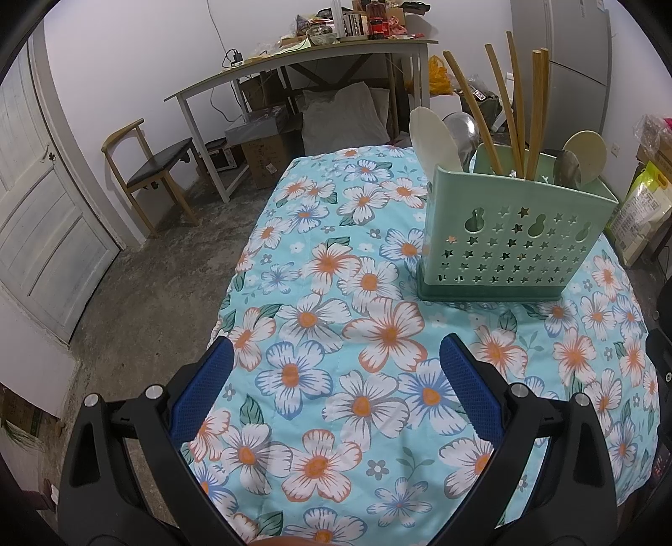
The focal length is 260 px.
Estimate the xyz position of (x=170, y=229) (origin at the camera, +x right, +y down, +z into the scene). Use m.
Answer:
(-1.039, -0.233, 1.354)

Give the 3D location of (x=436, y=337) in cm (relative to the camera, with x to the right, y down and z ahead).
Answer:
(8.9, 6.3, 21.5)

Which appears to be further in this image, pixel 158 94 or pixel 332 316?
pixel 158 94

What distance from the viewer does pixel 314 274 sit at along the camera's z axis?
0.282 m

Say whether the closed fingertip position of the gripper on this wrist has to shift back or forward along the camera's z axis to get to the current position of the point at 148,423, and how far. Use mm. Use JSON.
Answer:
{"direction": "back", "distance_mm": 85}

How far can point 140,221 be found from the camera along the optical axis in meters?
1.283

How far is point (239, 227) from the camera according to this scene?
1225 millimetres

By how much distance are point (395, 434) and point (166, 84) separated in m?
2.190

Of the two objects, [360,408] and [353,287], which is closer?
[360,408]

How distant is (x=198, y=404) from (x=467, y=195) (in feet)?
0.615

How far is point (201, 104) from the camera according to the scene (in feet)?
4.875

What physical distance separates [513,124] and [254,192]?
1.448 m

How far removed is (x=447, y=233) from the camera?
18.7 centimetres

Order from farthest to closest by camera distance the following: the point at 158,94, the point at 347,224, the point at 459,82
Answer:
1. the point at 158,94
2. the point at 347,224
3. the point at 459,82

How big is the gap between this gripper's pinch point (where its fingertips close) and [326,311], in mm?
111

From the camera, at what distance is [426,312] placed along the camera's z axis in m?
0.229

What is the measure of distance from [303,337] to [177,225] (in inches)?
60.10

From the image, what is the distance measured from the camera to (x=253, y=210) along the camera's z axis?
4.262ft

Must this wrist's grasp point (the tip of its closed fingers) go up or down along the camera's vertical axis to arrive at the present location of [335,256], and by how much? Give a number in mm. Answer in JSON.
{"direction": "up", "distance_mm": 47}

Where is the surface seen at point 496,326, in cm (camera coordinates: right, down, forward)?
(15.4, 5.8, 21.1)

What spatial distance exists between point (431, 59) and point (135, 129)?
2.108 metres

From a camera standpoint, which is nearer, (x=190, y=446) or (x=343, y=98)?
(x=190, y=446)

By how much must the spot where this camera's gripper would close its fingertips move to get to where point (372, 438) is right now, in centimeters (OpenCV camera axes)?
(2.8, 10.3, 4.3)

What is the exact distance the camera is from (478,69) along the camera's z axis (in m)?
1.387

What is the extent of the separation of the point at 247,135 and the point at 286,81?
96.2cm

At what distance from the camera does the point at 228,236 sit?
1196 millimetres

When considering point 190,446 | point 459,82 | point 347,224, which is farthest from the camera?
point 347,224
